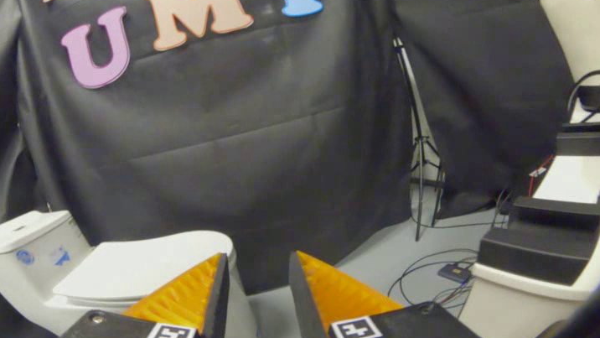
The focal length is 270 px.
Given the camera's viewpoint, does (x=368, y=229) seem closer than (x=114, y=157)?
No

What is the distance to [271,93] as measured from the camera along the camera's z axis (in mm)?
756

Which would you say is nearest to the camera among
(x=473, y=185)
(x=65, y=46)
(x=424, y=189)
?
(x=65, y=46)

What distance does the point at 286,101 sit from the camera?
0.768 m

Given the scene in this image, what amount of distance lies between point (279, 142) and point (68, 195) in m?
0.728

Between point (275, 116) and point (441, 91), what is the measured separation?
587mm

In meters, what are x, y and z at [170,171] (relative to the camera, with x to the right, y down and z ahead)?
(-0.367, 0.017, 0.713)

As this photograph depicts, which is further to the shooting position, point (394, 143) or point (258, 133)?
point (394, 143)

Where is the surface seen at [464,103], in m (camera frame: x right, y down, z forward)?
(0.573, -0.226, 0.770)

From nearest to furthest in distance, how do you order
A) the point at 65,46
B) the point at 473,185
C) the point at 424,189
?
the point at 65,46 → the point at 473,185 → the point at 424,189

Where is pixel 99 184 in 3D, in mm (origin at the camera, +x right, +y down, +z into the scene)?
(-604, 77, 661)

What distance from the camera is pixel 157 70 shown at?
0.661 m

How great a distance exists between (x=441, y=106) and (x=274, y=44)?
2.030 ft

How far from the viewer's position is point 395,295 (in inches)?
22.28

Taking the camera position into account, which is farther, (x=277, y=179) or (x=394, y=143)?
(x=394, y=143)

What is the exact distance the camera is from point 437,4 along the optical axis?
64.2cm

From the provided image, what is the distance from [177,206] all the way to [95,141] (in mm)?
347

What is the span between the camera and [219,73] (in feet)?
2.339

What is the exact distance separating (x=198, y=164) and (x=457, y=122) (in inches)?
33.99

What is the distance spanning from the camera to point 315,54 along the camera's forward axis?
0.767 meters

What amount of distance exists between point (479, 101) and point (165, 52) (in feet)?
3.318

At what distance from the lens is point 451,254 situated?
0.656 m

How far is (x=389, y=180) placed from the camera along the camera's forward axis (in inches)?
37.77
